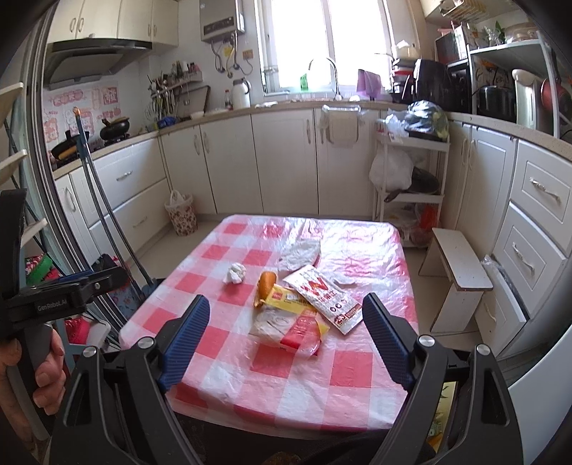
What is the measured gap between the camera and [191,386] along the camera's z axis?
0.753ft

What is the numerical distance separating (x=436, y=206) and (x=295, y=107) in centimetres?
93.2

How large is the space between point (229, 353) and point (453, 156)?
3.908 feet

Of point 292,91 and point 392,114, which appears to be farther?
point 292,91

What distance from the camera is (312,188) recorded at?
51.36 inches

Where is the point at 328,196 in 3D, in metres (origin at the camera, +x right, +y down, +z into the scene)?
(0.256, -0.262, 1.300)

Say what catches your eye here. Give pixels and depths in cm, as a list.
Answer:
- white step stool (459, 265): 59.4 cm
- slick tablecloth (358, 258): 44.8 cm

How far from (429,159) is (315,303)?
1167 millimetres

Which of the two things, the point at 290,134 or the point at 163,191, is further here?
the point at 163,191

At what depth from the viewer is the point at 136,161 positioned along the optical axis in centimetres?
113.1

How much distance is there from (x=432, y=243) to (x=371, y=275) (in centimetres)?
61.1

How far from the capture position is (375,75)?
45.45 inches

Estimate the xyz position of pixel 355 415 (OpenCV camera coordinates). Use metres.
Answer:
(0.080, 0.205, 0.185)

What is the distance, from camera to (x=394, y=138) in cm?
78.0

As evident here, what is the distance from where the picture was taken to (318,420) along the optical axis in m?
0.187

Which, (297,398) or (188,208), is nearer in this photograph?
(297,398)

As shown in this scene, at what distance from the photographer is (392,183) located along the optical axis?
90.9 cm

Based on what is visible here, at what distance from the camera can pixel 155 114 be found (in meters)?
1.511
